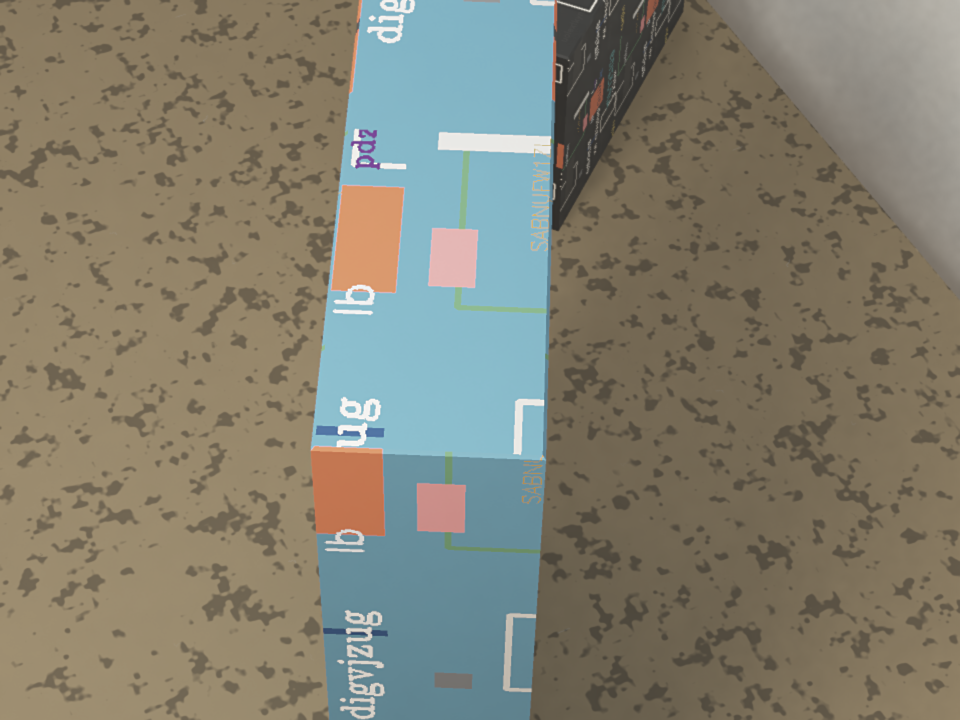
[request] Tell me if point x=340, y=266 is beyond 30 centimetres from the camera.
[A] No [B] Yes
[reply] B
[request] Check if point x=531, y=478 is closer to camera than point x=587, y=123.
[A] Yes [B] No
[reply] A
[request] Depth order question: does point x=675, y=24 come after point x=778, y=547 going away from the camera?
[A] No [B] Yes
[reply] B
